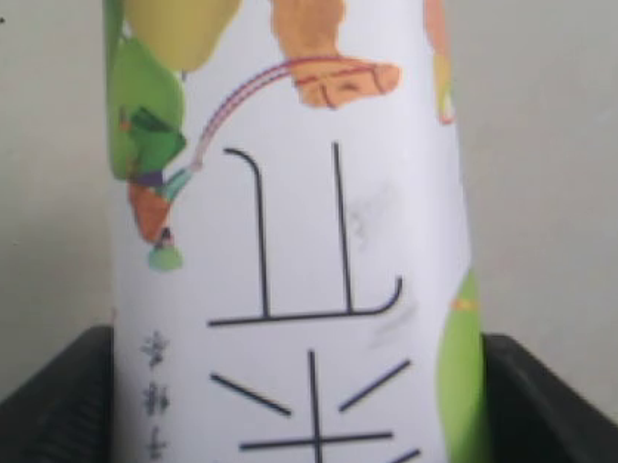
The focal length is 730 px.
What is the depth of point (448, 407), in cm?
10.1
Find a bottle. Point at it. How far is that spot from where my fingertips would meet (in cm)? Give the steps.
Where the fingertips would meet: at (310, 382), depth ≈ 12.0 cm
Bottle: at (300, 417), depth ≈ 9.6 cm
Forward = object depth - fingertip depth = 9.6 - 12.0 = -2.4 cm
Right of the fingertips ≈ -0.2 cm
Down from the fingertips ≈ -0.2 cm
Distance = √(forward² + right² + down²) = √((-2.4)² + (-0.2)² + (-0.2)²) = 2.4 cm
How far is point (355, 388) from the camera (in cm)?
9.7
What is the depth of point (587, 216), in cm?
22.0
